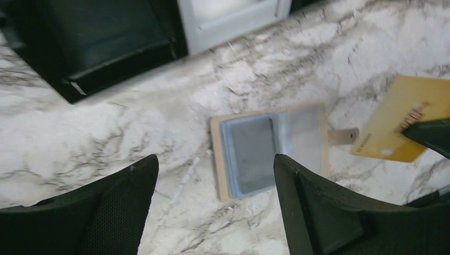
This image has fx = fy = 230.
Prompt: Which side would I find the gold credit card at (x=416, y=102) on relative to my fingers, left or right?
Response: Right.

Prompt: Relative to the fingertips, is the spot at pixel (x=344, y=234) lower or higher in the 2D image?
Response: Lower.

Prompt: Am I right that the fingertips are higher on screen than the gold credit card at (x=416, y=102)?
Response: No.

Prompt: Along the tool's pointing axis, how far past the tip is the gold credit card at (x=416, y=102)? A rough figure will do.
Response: Approximately 3 cm.

